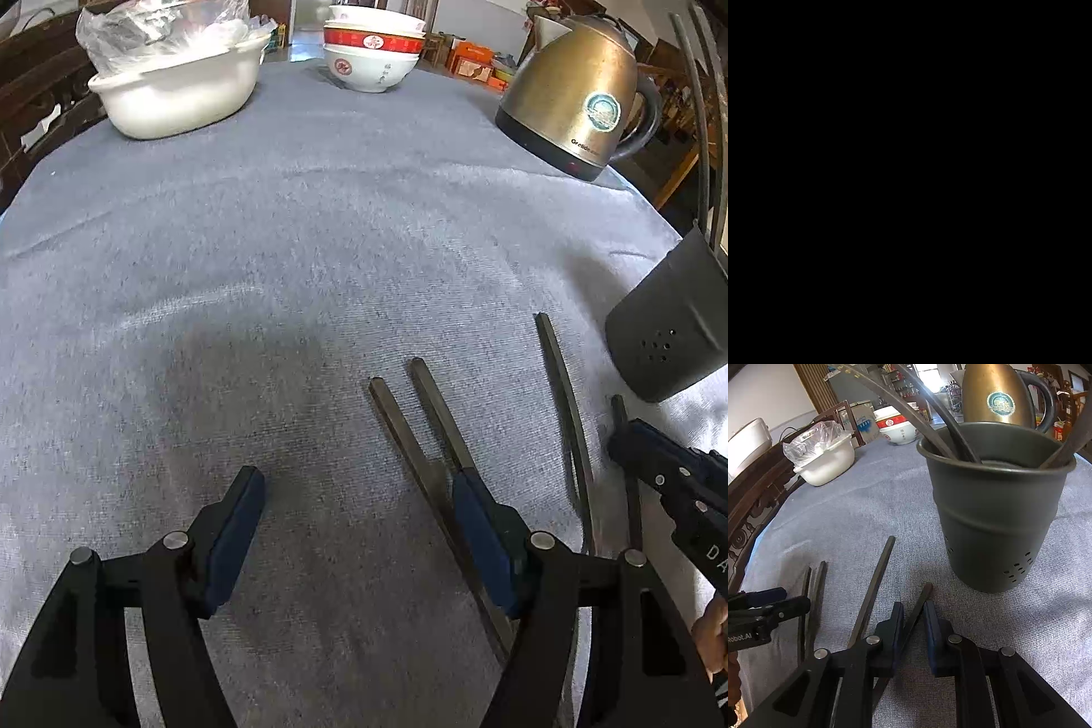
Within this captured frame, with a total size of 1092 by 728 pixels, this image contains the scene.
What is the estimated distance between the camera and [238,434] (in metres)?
0.126

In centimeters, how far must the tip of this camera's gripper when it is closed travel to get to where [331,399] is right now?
3.2

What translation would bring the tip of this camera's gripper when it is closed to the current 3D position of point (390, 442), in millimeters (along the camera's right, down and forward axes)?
(14, -12, 6)

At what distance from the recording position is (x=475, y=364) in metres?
0.158

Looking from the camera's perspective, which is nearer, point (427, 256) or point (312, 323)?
point (312, 323)

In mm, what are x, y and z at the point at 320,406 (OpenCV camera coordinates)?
(-17, 17, 136)

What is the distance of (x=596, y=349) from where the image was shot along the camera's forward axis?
0.585 feet

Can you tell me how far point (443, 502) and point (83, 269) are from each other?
23.1 cm

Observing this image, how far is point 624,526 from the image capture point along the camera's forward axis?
0.421ft

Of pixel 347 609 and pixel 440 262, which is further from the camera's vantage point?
pixel 440 262

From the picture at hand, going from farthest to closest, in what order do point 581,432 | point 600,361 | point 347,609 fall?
point 600,361, point 581,432, point 347,609

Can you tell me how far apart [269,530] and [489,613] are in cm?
9.3

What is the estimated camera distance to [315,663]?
8.8 centimetres

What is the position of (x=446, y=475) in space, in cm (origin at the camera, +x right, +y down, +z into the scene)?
(3.3, 4.5, 13.0)

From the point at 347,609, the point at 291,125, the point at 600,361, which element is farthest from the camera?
the point at 291,125

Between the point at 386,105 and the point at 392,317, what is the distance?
12.00 inches

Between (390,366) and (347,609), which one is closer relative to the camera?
(347,609)

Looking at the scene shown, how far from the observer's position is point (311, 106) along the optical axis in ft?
0.908

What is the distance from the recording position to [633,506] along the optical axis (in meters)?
0.132

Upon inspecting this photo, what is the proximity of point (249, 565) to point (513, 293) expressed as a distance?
0.621 feet

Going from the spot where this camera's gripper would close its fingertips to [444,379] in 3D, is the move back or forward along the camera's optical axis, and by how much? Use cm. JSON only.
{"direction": "forward", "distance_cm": 2.3}

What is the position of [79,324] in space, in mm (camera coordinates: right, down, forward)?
(-149, -24, 134)

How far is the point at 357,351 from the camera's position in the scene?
15.1 cm

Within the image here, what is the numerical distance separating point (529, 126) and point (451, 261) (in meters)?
0.276

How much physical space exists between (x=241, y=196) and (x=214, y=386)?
0.132 meters

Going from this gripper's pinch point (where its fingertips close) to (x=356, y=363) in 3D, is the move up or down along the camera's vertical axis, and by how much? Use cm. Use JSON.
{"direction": "up", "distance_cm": 4.3}

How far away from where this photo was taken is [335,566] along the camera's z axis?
0.108 metres
